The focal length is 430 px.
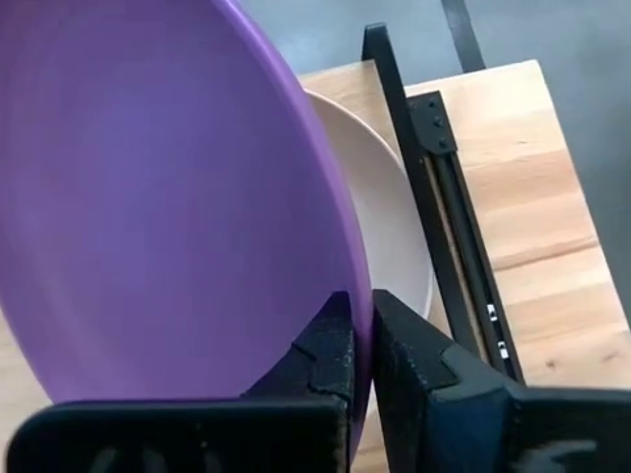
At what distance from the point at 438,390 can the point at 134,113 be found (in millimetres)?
126

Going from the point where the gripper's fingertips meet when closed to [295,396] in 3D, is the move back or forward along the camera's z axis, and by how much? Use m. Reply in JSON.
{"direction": "back", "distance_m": 0.051}

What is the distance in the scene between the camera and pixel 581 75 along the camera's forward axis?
4.046 ft

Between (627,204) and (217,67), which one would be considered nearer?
(217,67)

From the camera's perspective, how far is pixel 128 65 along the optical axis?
0.13m

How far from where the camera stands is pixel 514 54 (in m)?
1.27

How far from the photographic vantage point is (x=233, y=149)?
0.12 meters

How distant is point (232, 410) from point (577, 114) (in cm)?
144.4

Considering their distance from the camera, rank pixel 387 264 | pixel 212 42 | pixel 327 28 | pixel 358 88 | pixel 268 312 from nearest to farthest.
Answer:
pixel 212 42 → pixel 268 312 → pixel 387 264 → pixel 358 88 → pixel 327 28

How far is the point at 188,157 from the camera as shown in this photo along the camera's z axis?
13.2 centimetres

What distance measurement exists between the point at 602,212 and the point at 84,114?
133.3cm

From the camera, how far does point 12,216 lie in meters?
0.17

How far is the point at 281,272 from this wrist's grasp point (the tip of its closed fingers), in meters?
0.03

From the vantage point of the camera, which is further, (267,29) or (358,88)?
(267,29)

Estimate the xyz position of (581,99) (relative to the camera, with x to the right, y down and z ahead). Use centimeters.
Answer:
(77.0, -39.7, 121.7)

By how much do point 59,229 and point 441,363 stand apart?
16.1 centimetres

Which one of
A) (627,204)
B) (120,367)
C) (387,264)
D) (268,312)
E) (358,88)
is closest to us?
(268,312)

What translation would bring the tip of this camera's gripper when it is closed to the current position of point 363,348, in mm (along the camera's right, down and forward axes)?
(-2, 5, -19)

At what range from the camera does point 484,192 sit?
404mm

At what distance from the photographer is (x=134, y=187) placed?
15.0 cm

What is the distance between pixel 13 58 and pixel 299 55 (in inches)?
51.29

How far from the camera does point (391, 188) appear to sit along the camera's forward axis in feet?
0.76

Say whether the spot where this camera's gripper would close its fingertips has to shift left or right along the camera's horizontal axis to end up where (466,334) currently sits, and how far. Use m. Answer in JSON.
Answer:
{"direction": "right", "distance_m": 0.067}

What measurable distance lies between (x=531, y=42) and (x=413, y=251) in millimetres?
1343

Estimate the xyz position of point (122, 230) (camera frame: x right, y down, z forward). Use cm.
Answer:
(-7.2, -0.2, 15.9)

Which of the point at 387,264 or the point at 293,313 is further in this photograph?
the point at 387,264

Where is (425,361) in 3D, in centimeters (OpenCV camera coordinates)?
(1.8, 2.0, 6.8)
